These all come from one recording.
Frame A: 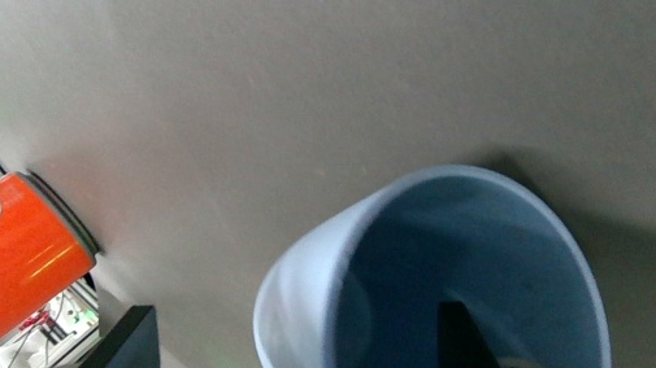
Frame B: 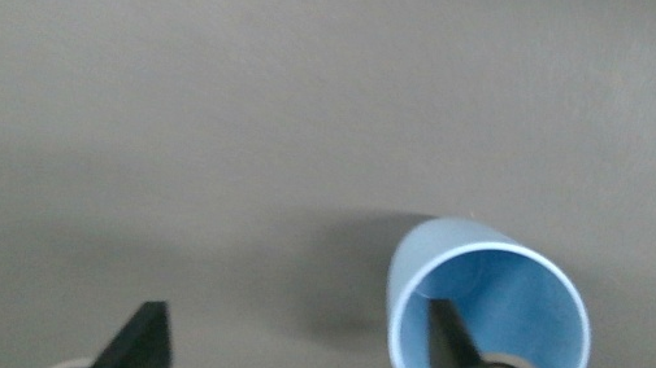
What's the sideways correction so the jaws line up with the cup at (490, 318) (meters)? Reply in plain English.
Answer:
0.095 m to the right.
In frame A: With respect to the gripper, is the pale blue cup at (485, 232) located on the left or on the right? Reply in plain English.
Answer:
Should be right.
